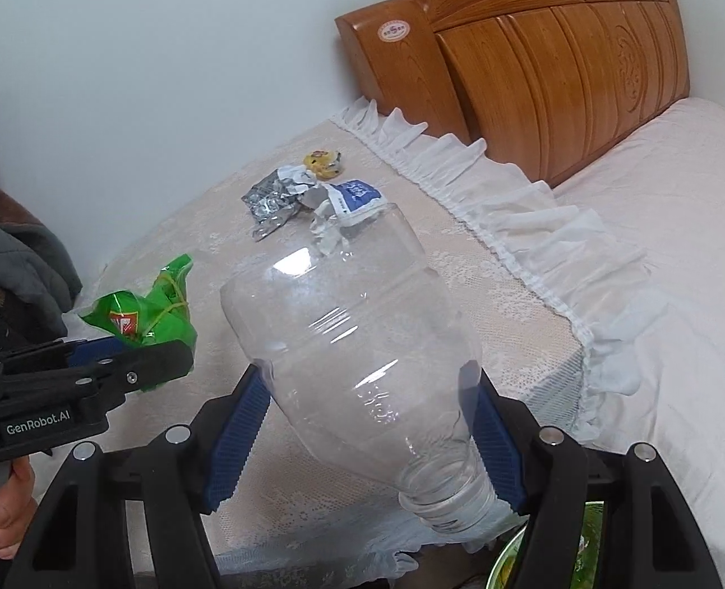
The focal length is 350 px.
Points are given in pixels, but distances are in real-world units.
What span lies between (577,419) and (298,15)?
70.9cm

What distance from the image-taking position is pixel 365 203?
1.115 ft

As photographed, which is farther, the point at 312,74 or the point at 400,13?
the point at 312,74

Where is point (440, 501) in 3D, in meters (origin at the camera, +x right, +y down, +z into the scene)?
(0.032, 0.085, 0.122)

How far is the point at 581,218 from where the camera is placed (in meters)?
0.246

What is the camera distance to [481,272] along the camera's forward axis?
0.284 meters

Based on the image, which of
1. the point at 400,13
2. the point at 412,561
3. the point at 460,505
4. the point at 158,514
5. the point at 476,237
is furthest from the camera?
the point at 412,561

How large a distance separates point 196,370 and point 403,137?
404 mm

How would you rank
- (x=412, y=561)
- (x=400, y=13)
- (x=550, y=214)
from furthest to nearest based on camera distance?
(x=412, y=561)
(x=400, y=13)
(x=550, y=214)

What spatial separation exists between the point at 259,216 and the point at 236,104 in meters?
0.249

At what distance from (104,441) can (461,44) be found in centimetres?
80.7

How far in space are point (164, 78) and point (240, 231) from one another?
331mm

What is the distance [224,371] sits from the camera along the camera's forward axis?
317mm

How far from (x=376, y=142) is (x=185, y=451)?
19.38 inches

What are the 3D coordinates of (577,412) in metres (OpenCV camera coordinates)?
(0.196, 0.109, 0.259)

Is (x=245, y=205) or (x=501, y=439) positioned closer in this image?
(x=501, y=439)

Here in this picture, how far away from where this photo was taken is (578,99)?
58.0 cm

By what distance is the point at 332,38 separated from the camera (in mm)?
501

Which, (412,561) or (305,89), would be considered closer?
(305,89)

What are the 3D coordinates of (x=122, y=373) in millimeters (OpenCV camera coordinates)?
(-100, 34, 117)

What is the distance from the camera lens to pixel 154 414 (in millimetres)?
310

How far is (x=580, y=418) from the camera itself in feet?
0.880

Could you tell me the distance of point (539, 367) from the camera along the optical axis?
0.218 m
